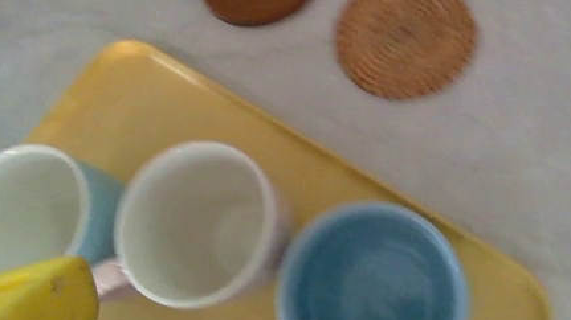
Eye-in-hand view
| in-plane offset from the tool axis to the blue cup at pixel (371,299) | 0.7in right and 7.4in down |
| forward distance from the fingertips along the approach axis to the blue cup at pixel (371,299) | 6.4in |
